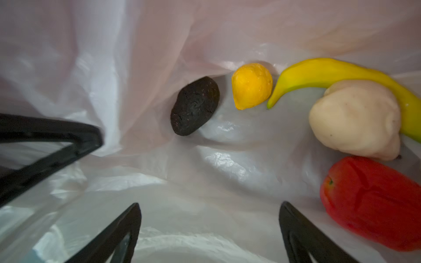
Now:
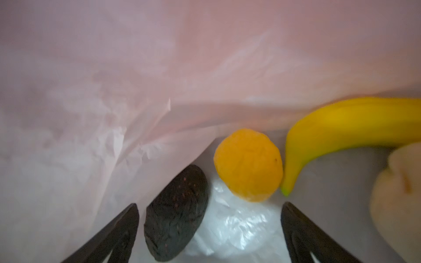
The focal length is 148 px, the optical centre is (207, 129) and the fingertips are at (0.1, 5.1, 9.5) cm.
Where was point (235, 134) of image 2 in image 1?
[250, 65]
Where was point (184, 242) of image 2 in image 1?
[198, 123]
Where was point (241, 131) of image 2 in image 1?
[254, 65]
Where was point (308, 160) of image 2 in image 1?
[288, 90]
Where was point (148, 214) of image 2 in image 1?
[180, 97]
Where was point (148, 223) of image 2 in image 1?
[178, 105]
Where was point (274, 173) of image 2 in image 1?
[266, 89]
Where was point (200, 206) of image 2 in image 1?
[213, 106]
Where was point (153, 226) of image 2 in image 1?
[181, 107]
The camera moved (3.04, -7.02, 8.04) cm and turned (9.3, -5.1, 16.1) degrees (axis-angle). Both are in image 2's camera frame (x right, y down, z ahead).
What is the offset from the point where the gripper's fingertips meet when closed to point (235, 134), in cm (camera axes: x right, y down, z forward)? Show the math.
Same point in image 1: (250, 65)
Lens distortion: small, but non-square pixels can throw off triangulation
Depth ≈ 12.2 cm
Right of the camera = (x - centre x) · depth / focal length = (235 - 207) · 12.2 / 148 = 2.3 cm
Down from the camera = (y - centre y) · depth / focal length = (134 - 129) · 12.2 / 148 = 0.4 cm
From the fingertips = (right, down, depth) - fingertips = (2.3, 0.4, 12.2) - (0.1, 5.1, 9.5) = (2.2, -4.7, 2.7) cm
Between the fingers? no
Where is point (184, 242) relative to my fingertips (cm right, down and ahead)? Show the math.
Same point in image 1: (198, 123)
Lens distortion: small, but non-square pixels can throw off triangulation
Depth ≈ 13.0 cm
Right of the camera ≈ -2.1 cm
Down from the camera ≈ 9.3 cm
From the fingertips = (right, down, depth) - fingertips = (-2.1, 9.3, 13.0) - (0.1, 5.1, 9.5) = (-2.2, 4.2, 3.5) cm
Between the fingers? no
